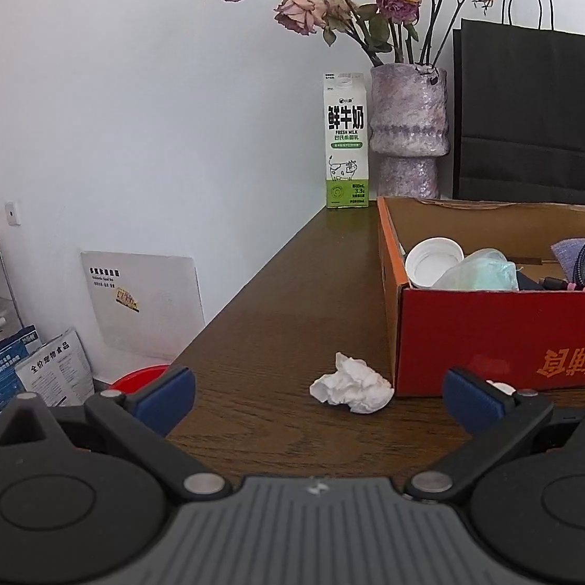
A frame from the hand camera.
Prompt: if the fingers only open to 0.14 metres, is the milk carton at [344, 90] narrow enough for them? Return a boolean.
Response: True

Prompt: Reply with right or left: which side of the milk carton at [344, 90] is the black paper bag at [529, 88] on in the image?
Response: right

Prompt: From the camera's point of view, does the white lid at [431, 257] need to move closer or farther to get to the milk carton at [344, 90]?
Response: farther

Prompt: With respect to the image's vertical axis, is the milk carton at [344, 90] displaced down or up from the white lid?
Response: up

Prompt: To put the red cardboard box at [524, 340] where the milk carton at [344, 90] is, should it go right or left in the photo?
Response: left

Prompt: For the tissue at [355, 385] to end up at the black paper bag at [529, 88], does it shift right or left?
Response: right

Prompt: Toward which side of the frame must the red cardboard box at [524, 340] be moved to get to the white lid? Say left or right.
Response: left

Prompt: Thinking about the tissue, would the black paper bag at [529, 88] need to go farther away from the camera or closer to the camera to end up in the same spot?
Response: closer

